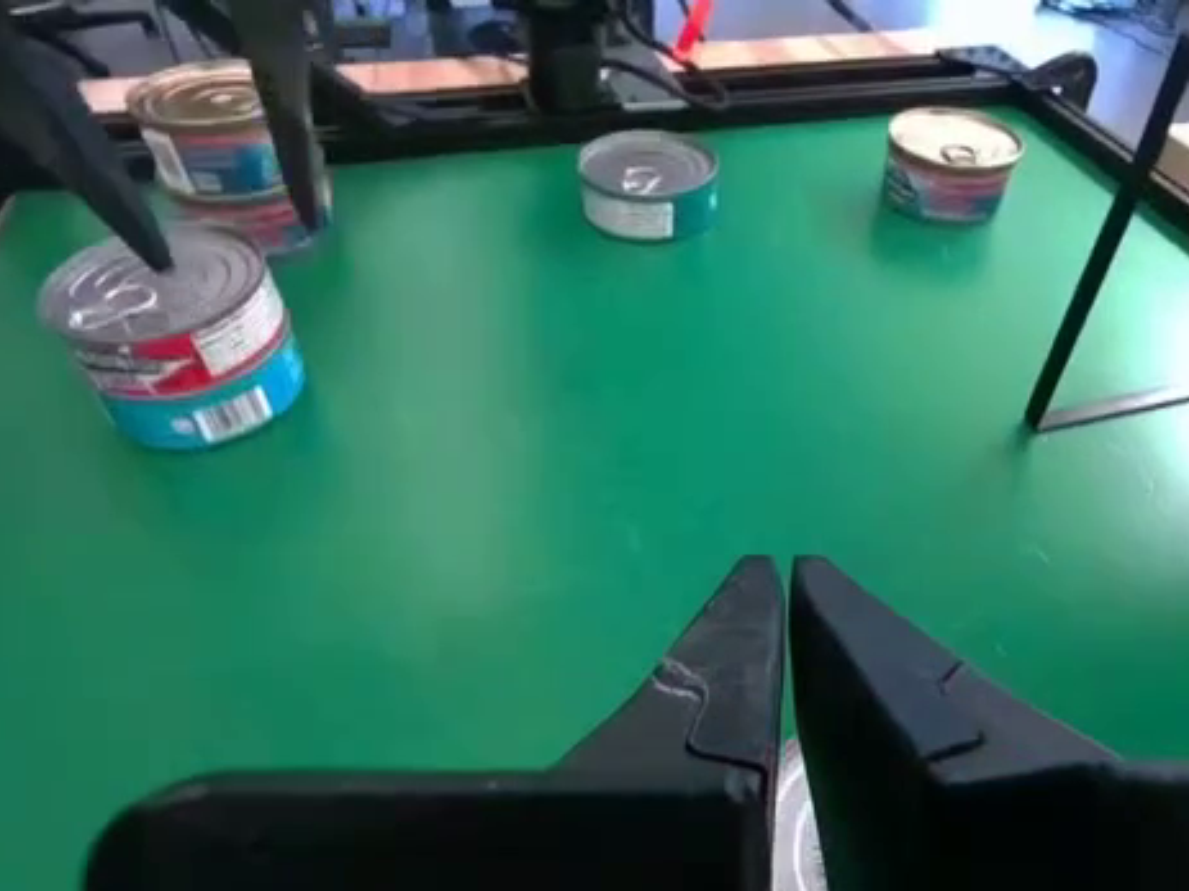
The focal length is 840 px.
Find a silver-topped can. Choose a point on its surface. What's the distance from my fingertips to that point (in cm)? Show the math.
Where the fingertips would meet: pixel (799, 599), depth ≈ 10.9 cm
Silver-topped can: pixel (648, 170), depth ≈ 50.5 cm
Forward = object depth − fingertip depth = 50.5 − 10.9 = 39.6 cm
Right of the fingertips ≈ -5.3 cm
Down from the fingertips ≈ -19.1 cm
Total distance = √(forward² + right² + down²) = √(39.6² + (-5.3)² + (-19.1)²) = 44.3 cm
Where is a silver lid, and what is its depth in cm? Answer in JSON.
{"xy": [116, 304], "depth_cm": 33.3}
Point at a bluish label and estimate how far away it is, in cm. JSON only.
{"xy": [196, 422], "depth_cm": 35.2}
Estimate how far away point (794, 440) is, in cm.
38.8
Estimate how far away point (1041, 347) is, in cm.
44.7
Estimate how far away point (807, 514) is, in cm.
35.6
